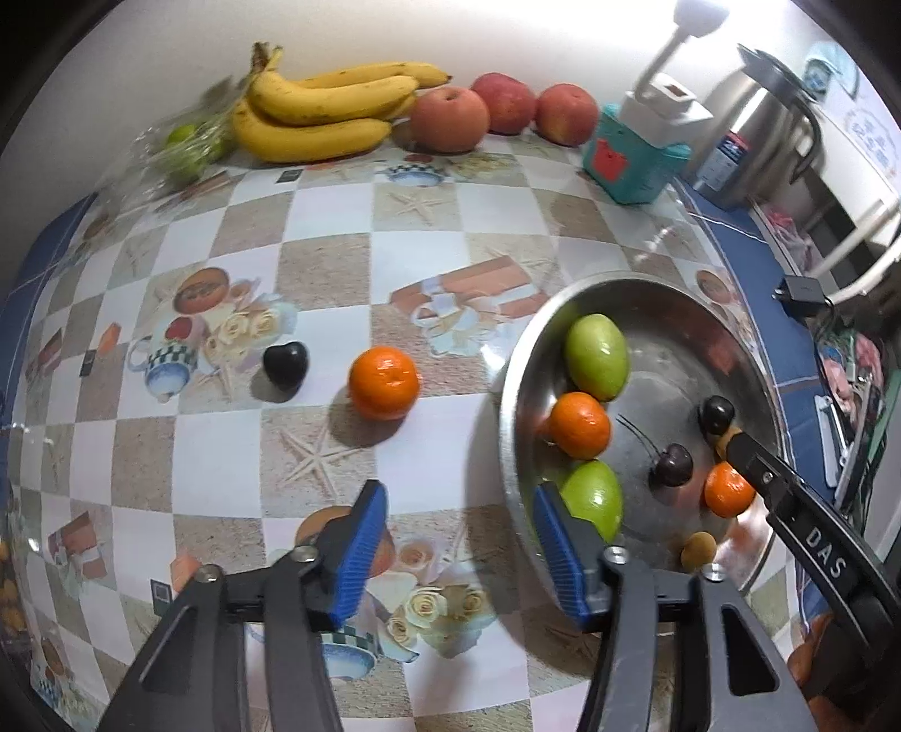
Q1. Identify the one closer to the camera: the dark cherry at (286,362) or the teal box. Return JSON.
A1. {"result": "dark cherry"}

Q2. gripper aperture needed for the tangerine at (383,379)? [cm] Return JSON.
A2. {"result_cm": 3.5}

Q3. For the log: distance between the bowl at (686,357) and the tangerine at (383,379)? [cm] Return JSON.
A3. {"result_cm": 22.3}

